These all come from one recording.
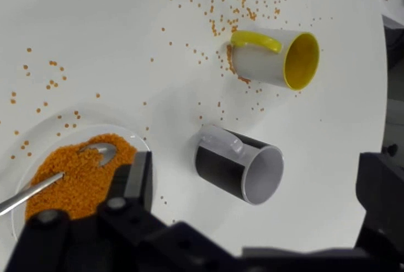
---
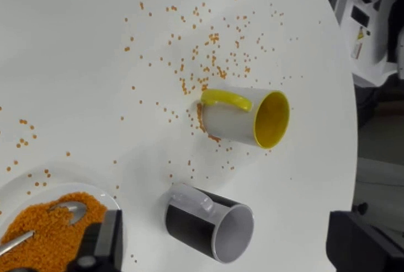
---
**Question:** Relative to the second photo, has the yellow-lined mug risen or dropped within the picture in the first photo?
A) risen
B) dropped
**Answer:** A

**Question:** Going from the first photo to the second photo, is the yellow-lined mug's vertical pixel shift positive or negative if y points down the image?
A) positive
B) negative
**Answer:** A

